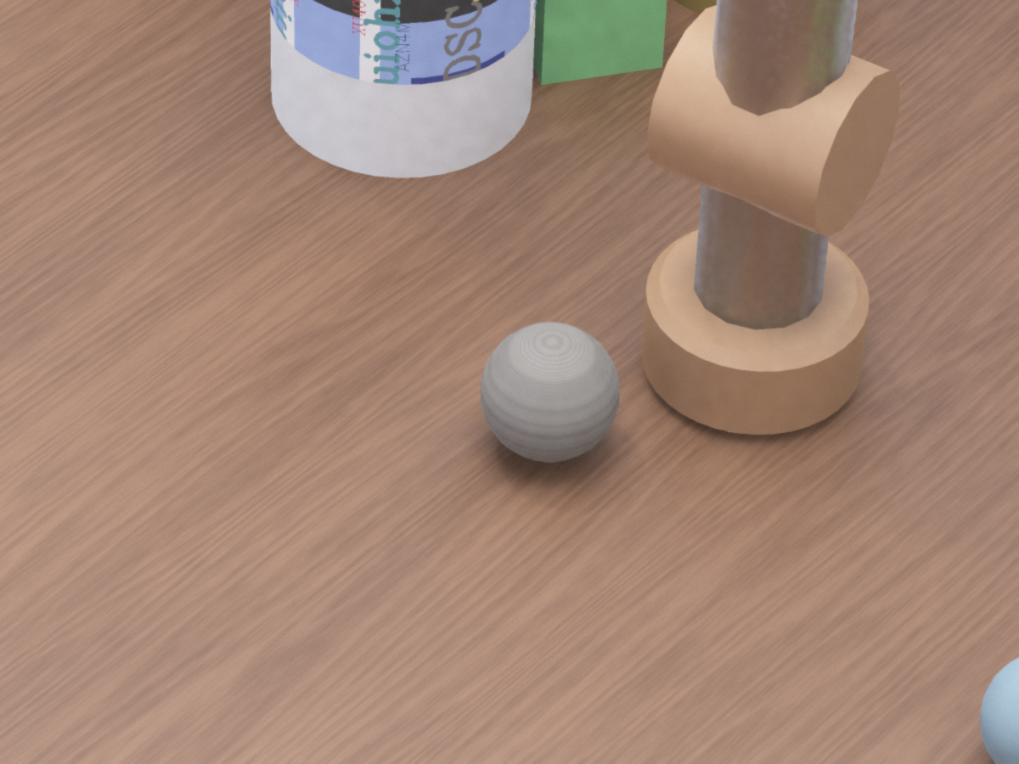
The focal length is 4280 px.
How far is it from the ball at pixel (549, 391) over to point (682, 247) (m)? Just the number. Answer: 0.08
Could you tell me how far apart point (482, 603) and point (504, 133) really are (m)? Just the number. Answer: 0.21
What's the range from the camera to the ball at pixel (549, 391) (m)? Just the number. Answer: 1.29
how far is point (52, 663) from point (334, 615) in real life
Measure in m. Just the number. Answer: 0.08
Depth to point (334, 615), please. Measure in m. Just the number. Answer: 1.27
